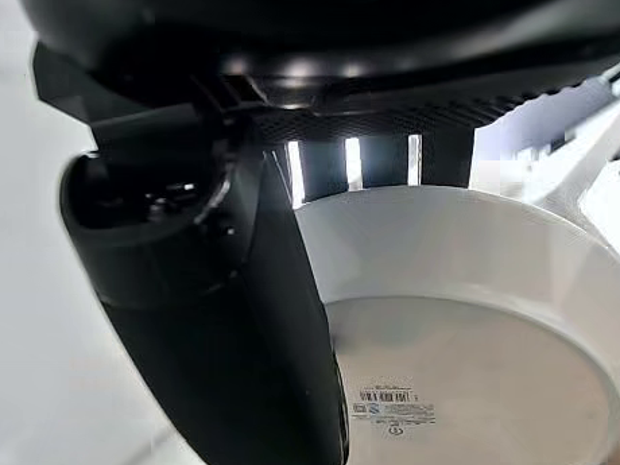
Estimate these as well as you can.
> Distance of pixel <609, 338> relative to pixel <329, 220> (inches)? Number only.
3
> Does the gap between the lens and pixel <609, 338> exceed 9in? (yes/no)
No
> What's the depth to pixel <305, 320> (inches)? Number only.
3
